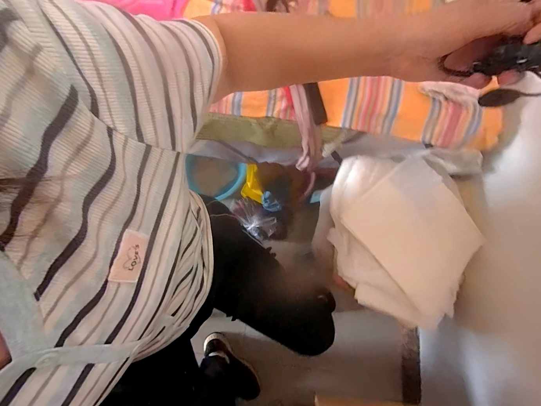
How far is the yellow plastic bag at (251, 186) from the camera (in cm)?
87.0
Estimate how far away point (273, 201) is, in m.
0.83
